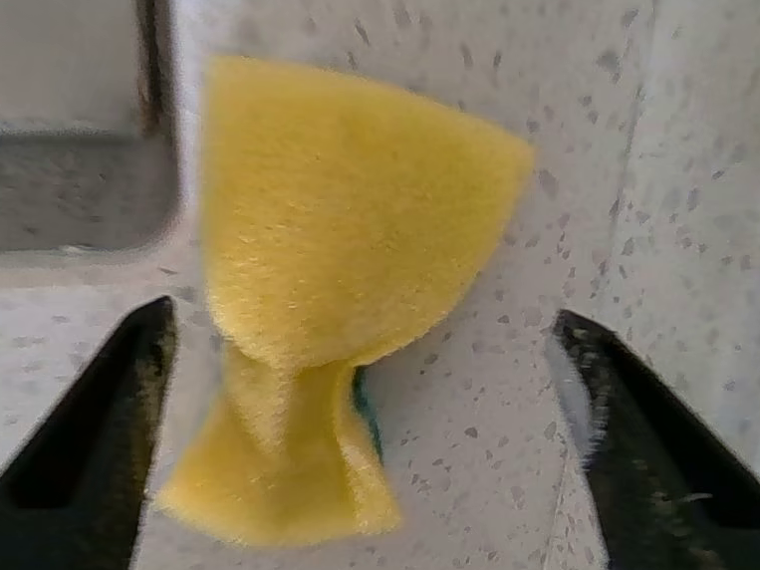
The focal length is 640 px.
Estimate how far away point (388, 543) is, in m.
0.192
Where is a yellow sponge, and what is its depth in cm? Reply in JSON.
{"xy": [325, 292], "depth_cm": 13.9}
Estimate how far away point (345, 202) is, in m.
0.135
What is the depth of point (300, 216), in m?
0.134
